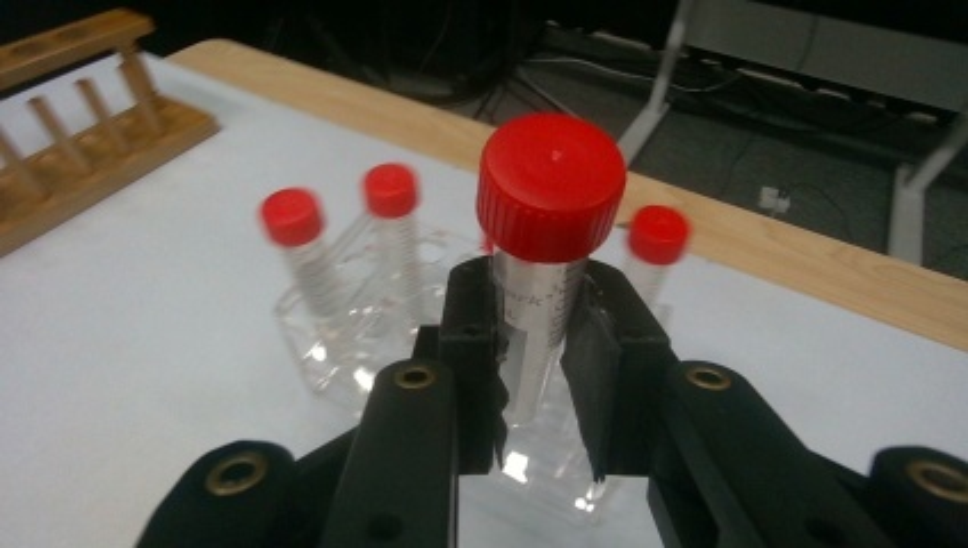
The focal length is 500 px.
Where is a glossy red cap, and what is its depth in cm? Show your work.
Position in the image: (293, 222)
Endpoints: (264, 226), (319, 208)
Size in pixels = sqrt((319 - 264)^2 + (226 - 208)^2) = 58 px
Physical size ≈ 1.9 cm
Distance = focal length * physical size / size in pixels = 500 * 1.9 / 58 = 16.4 cm
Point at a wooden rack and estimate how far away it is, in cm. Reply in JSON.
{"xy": [55, 181], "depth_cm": 34.5}
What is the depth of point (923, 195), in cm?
137.6
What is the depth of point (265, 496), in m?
0.05
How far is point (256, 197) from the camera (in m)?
0.37
